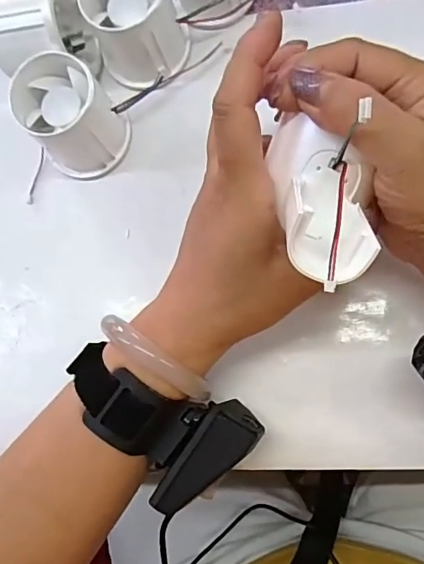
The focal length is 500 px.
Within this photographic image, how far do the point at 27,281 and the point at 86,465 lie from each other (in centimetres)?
14.6

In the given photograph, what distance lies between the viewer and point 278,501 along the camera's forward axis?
0.462m

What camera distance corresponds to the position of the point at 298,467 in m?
0.268

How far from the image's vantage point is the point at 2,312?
0.343 meters

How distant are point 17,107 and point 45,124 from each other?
1.7 cm

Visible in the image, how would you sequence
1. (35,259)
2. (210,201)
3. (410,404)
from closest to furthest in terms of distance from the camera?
(210,201), (410,404), (35,259)

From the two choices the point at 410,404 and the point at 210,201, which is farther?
the point at 410,404

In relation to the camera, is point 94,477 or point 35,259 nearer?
point 94,477

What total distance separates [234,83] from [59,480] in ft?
0.679

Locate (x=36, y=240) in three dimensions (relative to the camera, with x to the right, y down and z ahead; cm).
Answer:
(-11.6, -2.4, 34.9)

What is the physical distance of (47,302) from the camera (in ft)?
1.129

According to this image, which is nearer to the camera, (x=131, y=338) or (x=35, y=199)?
(x=131, y=338)

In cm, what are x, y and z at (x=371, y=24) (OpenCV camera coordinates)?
(10.0, -15.6, 32.6)

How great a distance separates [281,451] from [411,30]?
0.268 metres

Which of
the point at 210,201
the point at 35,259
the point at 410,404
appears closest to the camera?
the point at 210,201

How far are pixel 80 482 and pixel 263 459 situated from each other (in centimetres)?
9.9

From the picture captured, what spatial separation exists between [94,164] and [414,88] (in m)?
0.197

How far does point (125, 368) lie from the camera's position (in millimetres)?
250

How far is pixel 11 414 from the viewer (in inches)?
13.03

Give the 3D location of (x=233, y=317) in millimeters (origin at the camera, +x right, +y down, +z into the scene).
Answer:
(11, 19, 238)

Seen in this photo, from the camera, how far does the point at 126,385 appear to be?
24.7 cm

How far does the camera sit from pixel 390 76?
227 millimetres

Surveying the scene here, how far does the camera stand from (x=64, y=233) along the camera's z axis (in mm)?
347
